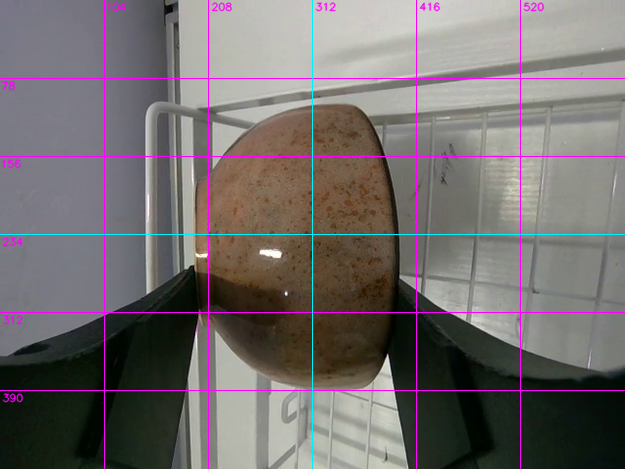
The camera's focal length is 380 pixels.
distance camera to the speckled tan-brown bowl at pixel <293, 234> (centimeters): 12
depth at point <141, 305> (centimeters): 11
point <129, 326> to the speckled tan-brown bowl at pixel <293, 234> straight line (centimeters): 5
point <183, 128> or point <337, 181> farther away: point <183, 128>
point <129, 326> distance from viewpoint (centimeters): 9
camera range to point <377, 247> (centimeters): 12
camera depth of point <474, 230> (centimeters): 24
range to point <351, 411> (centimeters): 30
